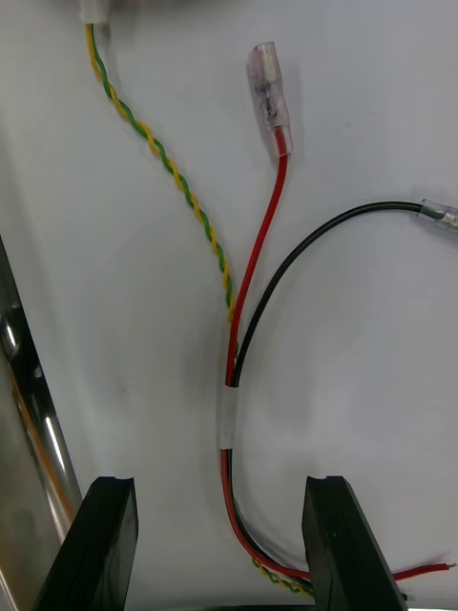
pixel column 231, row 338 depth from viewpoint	107 mm.
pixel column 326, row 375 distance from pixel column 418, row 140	66 mm.
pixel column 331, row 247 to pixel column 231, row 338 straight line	37 mm.
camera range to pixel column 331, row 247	99 mm.
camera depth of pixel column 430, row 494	122 mm.
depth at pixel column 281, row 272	100 mm.
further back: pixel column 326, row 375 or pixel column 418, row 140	Pixel column 326, row 375.
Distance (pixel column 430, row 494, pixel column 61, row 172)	150 mm.
